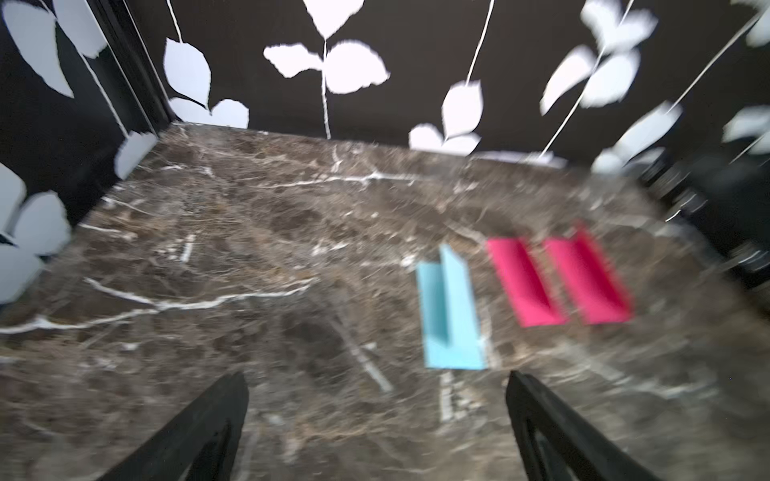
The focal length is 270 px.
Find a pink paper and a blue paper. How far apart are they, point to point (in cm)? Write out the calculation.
Pink paper: at (535, 309), depth ≈ 31.0 cm
Blue paper: at (447, 306), depth ≈ 30.1 cm
Offset across the image ≈ 10.4 cm
Depth offset = 31.0 − 30.1 = 0.9 cm
Straight-line distance = √(offset across the image² + depth offset²) = √(10.4² + 0.9²) = 10.4 cm
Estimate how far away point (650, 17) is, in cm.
39.5
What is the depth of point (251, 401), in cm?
22.8
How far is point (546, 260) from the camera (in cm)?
35.7
